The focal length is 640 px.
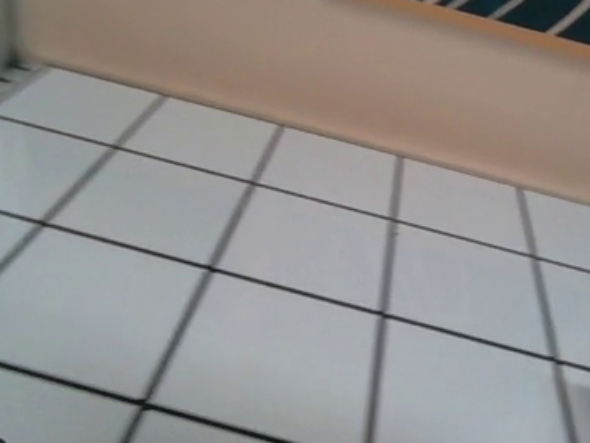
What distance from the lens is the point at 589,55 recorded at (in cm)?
48.5

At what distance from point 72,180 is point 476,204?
28.5cm

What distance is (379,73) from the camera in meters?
0.523

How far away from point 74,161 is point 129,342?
169 millimetres

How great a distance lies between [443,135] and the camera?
0.538m

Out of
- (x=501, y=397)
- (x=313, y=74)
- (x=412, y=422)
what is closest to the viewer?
(x=412, y=422)

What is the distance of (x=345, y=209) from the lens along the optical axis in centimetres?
43.5

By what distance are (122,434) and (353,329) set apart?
5.16 inches

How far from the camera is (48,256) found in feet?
1.120

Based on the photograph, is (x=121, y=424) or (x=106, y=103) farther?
(x=106, y=103)

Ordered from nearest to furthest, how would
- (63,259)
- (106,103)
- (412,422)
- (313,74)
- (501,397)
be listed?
(412,422)
(501,397)
(63,259)
(106,103)
(313,74)

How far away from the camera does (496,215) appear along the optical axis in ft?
1.525

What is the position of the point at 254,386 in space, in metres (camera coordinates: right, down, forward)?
(-0.019, 0.076, 0.293)

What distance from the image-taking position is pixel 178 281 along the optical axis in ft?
1.126

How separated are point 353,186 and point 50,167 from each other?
206 mm

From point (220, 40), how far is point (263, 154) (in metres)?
0.123

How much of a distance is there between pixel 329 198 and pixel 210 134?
4.35 inches

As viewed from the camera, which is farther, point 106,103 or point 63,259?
point 106,103

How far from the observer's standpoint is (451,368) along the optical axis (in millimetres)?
325

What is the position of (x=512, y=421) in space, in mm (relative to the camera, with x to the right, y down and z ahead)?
(106, 98, 303)

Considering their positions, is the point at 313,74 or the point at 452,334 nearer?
the point at 452,334

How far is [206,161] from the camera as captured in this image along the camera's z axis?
45.2 centimetres

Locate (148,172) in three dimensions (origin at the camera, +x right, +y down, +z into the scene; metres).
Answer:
(-0.097, -0.032, 0.426)
